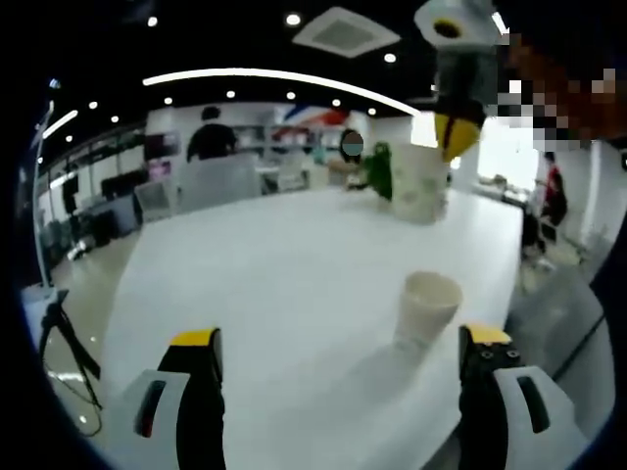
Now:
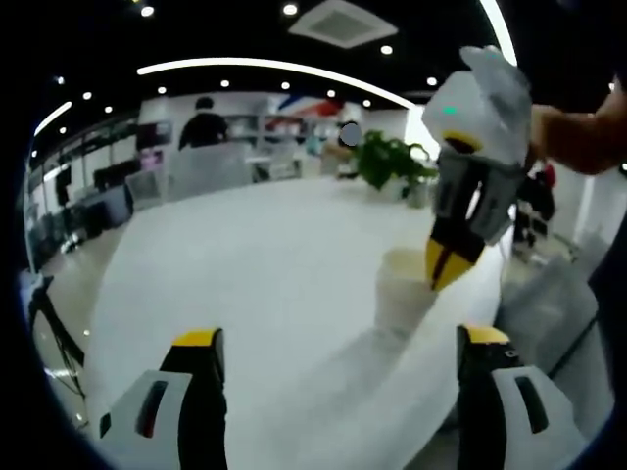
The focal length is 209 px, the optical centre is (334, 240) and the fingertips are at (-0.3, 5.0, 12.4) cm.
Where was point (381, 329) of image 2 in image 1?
[403, 341]
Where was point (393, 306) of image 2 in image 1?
[414, 318]
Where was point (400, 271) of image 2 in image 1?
[422, 287]
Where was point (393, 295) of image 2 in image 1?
[416, 306]
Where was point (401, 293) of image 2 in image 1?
[424, 305]
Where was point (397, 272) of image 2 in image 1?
[419, 288]
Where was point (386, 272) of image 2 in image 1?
[409, 287]
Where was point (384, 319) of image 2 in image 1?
[407, 331]
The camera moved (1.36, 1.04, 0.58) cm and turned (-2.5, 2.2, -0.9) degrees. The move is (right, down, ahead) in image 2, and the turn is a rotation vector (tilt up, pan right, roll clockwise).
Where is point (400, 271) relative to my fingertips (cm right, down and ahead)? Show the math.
Match in image 1: (422, 287)
Lens distortion: small
With the camera's turn undone = (422, 287) rotated by (2.5, -2.2, 0.9) degrees = (411, 278)
Shift in x = 411 − 400 = 11 px
Pixels from centre = 411 − 334 = 77 px
Depth = (focal length × move right − pixels from centre × move ahead) / shift = (209 × 1.36 − 77 × 0.58) / 11 = (284.24 − 44.66) / 11 = 239.58 / 11 = 21.8 cm
Right of the camera ≈ 7.1 cm
Down from the camera ≈ 3.3 cm
From the fingertips = (right, down, depth) − fingertips = (7.1, 3.3, 21.8) − (-0.3, 5.0, 12.4) = (7.4, -1.7, 9.4) cm
Would the fingertips close on that exact spot? no
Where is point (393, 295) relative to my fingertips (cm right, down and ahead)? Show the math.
Match in image 1: (416, 306)
Lens distortion: small
With the camera's turn undone = (416, 306) rotated by (2.5, -2.2, 0.9) degrees = (405, 296)
Shift in x = 405 − 393 = 12 px
Pixels from centre = 405 − 334 = 71 px
Depth = (focal length × move right − pixels from centre × move ahead) / shift = (209 × 1.36 − 71 × 0.58) / 12 = (284.24 − 41.18) / 12 = 243.06 / 12 = 20.3 cm
Right of the camera ≈ 5.9 cm
Down from the camera ≈ 5.5 cm
From the fingertips = (right, down, depth) − fingertips = (5.9, 5.5, 20.3) − (-0.3, 5.0, 12.4) = (6.2, 0.5, 7.9) cm
Would the fingertips close on that exact spot? no
